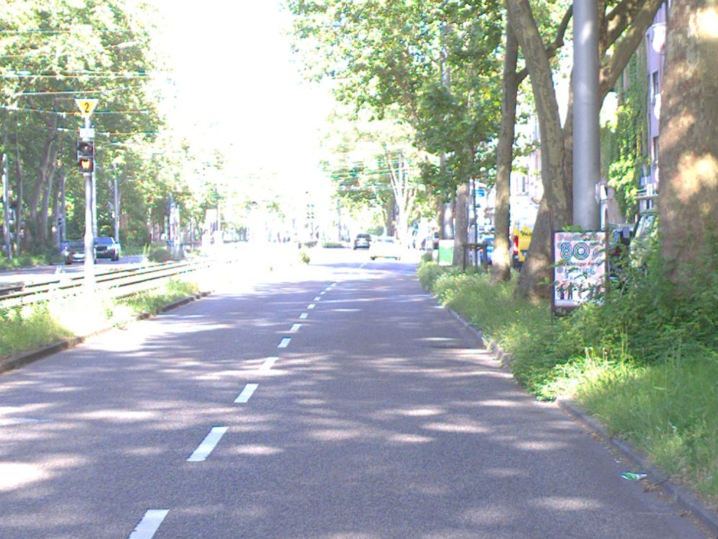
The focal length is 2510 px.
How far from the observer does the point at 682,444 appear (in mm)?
15682

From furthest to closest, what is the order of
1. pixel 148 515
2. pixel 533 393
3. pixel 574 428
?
pixel 533 393, pixel 574 428, pixel 148 515

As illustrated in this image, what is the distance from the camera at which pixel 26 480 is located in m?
15.8

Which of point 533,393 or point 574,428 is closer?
point 574,428

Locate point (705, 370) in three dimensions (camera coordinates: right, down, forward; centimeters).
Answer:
(283, 82, 2046)

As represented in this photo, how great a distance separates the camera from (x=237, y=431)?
19564 mm

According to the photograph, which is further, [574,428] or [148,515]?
[574,428]

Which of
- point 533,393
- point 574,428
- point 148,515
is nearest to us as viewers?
point 148,515

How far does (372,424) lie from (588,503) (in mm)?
6044

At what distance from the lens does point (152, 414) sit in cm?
2161

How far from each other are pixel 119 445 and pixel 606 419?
13.1ft

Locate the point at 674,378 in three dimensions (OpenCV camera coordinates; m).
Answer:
(2.48, 0.85, 19.69)

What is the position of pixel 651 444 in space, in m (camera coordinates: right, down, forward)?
(1.97, 1.17, 16.87)

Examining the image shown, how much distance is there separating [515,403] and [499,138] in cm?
4586

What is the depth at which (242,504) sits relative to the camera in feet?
47.0

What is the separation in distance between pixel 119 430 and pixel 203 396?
4.25 meters

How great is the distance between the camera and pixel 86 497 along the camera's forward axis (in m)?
14.7

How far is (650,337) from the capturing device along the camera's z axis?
22.8 metres

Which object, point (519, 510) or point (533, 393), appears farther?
point (533, 393)

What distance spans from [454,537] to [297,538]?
0.80 m

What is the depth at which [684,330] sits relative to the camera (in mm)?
22664

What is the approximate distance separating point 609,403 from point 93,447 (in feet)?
14.5

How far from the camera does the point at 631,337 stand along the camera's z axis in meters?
22.7
